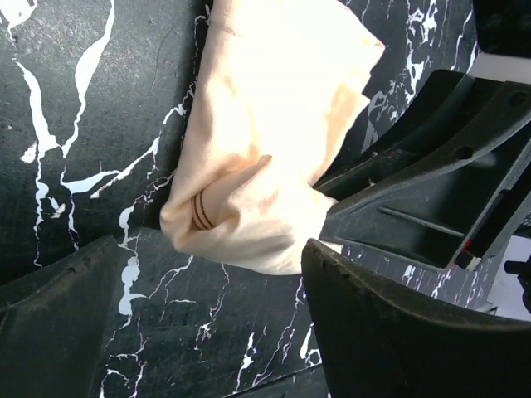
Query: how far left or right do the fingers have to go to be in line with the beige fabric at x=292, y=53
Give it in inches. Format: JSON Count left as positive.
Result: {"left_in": -1.5}
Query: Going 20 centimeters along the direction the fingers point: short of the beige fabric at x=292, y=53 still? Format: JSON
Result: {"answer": false}
